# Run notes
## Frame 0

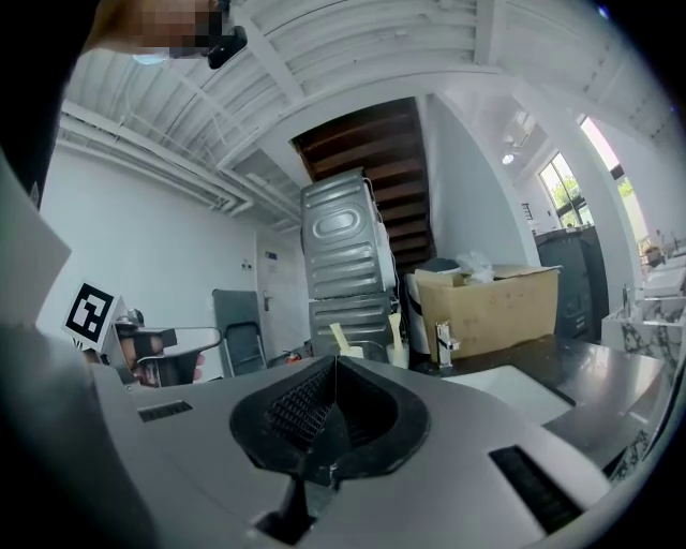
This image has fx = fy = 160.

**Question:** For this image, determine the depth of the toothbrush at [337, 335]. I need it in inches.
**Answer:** 23.8

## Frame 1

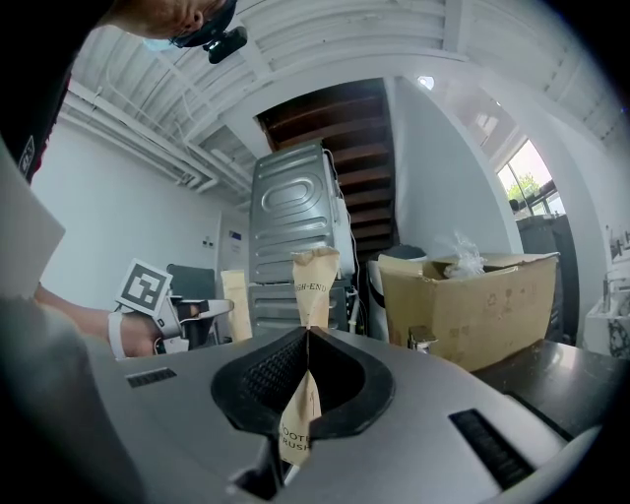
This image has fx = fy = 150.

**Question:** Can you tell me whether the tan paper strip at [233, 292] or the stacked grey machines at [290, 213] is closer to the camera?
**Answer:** tan paper strip

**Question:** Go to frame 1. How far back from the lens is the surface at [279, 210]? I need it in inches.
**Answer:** 29.7

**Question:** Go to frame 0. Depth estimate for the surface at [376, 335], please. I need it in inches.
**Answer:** 32.7

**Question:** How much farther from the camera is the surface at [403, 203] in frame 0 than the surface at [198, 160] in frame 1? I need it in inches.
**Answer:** 23.0

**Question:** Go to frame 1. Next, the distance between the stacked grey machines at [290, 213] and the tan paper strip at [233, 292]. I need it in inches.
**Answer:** 21.1

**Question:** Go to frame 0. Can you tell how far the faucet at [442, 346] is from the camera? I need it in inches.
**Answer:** 18.0

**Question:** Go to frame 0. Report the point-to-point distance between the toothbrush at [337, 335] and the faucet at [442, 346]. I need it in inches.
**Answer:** 14.9

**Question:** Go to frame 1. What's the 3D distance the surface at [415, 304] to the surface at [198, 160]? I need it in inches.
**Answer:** 88.0

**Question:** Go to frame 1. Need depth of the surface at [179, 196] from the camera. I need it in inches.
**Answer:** 58.4

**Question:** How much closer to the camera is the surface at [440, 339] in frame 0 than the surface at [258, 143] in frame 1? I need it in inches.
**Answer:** 34.7

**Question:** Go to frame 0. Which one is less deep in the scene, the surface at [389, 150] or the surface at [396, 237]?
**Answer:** surface at [389, 150]

